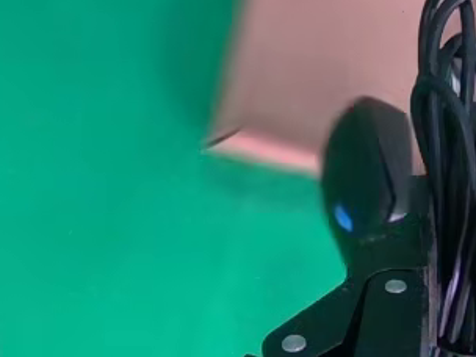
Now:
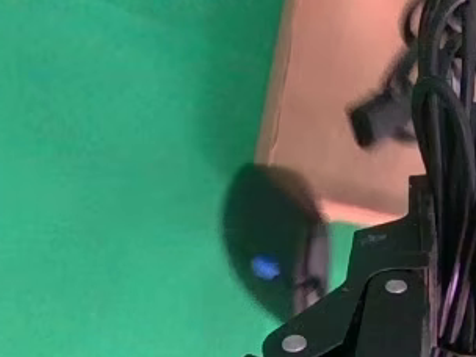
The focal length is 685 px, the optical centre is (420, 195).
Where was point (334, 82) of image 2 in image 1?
[300, 35]
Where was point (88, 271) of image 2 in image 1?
[49, 208]
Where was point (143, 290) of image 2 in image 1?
[103, 229]
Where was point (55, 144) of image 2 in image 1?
[19, 83]
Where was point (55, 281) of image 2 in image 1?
[16, 216]
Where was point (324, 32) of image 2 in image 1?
out of view
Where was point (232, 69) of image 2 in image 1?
[198, 17]
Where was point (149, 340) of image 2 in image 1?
[108, 277]
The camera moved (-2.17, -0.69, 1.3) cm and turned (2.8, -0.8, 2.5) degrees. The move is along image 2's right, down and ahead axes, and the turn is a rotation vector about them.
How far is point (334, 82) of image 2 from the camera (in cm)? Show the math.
Same point in image 1: (300, 35)
Lens distortion: small
Corrected for the turn = (300, 35) rotated by (-2.8, 0.8, -2.5) degrees = (305, 75)
Shift in x = 305 − 334 = -29 px
Pixels from centre = 305 − 420 = -115 px
Depth = (focal length × move right − pixels from centre × move ahead) / shift = (685 × (-2.17) − (-115) × 1.3) / (-29) = (-1486.45 − (-149.5)) / (-29) = -1336.95 / (-29) = 46.1 cm
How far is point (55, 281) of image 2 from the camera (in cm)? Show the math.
Same point in image 1: (16, 216)
Lens distortion: small
Corrected for the turn = (16, 216) rotated by (-2.8, 0.8, -2.5) degrees = (29, 267)
Shift in x = 29 − 55 = -26 px
Pixels from centre = 29 − 420 = -391 px
Depth = (focal length × move right − pixels from centre × move ahead) / shift = (685 × (-2.17) − (-391) × 1.3) / (-26) = (-1486.45 − (-508.3)) / (-26) = -978.15 / (-26) = 37.6 cm
